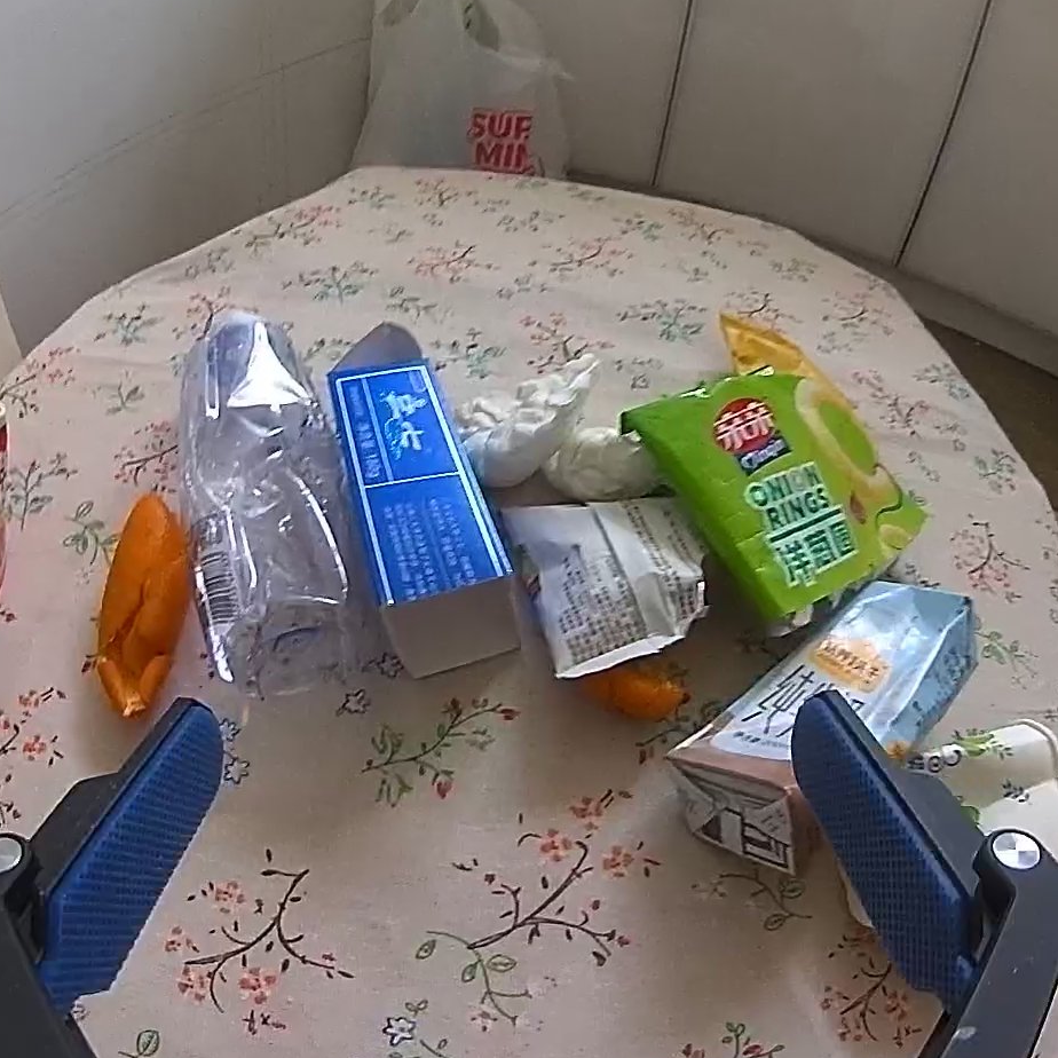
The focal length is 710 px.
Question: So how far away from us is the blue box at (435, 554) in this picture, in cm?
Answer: 20.7

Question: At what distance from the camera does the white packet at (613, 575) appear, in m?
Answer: 0.237

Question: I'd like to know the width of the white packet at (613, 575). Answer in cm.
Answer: 6.4

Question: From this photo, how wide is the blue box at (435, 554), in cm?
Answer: 4.1

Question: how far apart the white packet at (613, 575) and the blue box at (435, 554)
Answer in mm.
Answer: 65

